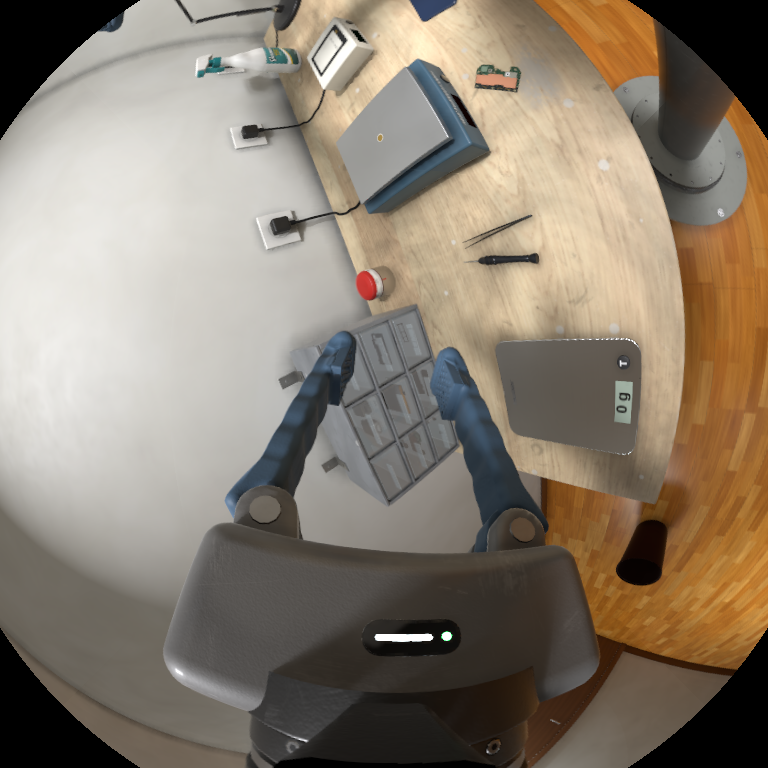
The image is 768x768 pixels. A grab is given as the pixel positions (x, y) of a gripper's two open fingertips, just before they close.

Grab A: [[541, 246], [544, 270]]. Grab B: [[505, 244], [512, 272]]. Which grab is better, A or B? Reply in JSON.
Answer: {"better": "B", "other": "slips"}

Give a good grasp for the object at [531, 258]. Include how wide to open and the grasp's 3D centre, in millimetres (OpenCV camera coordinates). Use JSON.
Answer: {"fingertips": [[505, 246], [509, 270]], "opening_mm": 34, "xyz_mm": [167, -169, 317]}

